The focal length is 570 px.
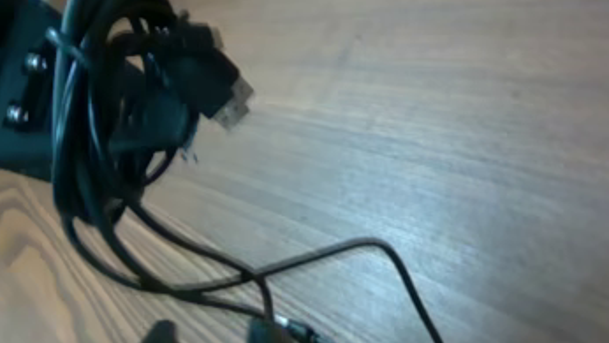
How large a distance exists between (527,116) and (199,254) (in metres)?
0.239

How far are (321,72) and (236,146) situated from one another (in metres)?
0.096

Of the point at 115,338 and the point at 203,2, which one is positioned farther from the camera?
the point at 203,2

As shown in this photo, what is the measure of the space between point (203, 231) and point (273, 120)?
110 mm

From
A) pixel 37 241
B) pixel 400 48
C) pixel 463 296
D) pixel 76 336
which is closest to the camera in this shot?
pixel 463 296

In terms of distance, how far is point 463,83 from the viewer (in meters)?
0.386

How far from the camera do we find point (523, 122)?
1.135 ft

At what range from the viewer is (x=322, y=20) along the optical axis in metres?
0.523

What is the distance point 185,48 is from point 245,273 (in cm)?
23.6

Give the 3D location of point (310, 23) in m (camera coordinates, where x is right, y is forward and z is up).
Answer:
(0.005, 0.531, 0.138)

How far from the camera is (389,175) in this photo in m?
0.382

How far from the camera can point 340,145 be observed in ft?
1.388

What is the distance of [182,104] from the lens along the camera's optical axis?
0.203m

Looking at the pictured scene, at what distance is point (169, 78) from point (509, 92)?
238 mm

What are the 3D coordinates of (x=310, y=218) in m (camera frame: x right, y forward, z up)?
(0.003, 0.403, -0.032)

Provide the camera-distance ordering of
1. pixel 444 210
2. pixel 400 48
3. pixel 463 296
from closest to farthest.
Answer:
pixel 463 296
pixel 444 210
pixel 400 48

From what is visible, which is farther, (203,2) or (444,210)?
(203,2)

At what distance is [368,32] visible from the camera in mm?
472

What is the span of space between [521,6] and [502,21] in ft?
0.049

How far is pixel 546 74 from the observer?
0.354 meters

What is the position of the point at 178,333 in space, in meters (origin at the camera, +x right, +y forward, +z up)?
(-0.093, 0.418, -0.119)

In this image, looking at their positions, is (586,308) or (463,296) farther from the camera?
(463,296)

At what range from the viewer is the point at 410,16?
45.4 centimetres
